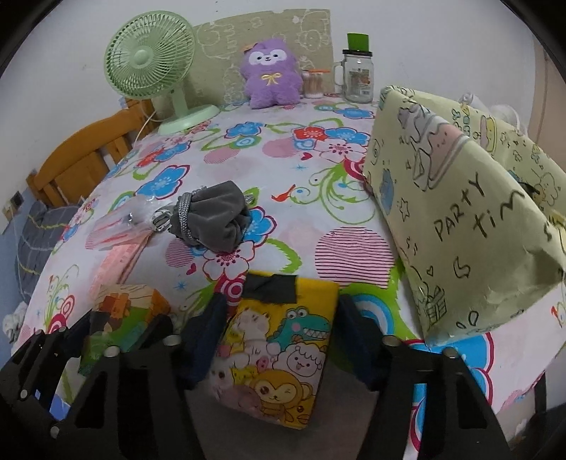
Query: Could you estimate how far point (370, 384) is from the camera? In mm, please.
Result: 62 mm.
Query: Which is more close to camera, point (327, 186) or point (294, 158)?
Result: Point (327, 186).
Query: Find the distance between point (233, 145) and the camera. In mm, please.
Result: 300 mm.
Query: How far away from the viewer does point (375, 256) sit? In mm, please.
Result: 145 mm.
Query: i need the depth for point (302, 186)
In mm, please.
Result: 208 mm.
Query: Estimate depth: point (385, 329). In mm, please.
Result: 110 mm.
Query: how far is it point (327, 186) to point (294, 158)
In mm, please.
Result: 71 mm.
